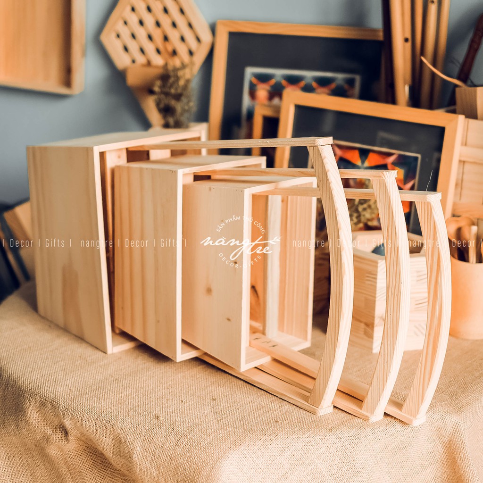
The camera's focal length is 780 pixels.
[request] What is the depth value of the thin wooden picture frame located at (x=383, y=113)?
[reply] 107.3 cm.
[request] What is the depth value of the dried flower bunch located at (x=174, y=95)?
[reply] 126.5 cm.
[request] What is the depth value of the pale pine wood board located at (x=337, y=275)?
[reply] 80.1 cm.
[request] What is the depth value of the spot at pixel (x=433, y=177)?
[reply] 104.9 cm.
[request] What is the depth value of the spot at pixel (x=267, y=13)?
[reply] 125.6 cm.
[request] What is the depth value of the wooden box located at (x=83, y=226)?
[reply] 97.1 cm.
